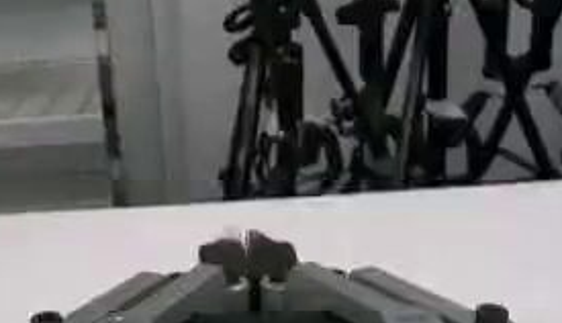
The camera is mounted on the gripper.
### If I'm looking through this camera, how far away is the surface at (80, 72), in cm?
It's 118.8 cm away.

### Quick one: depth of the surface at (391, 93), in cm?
115.2 cm.

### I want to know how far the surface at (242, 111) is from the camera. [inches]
The camera is 50.2 in from the surface at (242, 111).

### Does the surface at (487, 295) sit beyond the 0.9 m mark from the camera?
no

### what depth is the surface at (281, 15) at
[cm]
Maybe 96.8 cm.

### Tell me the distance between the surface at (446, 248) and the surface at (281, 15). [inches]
~23.1 in

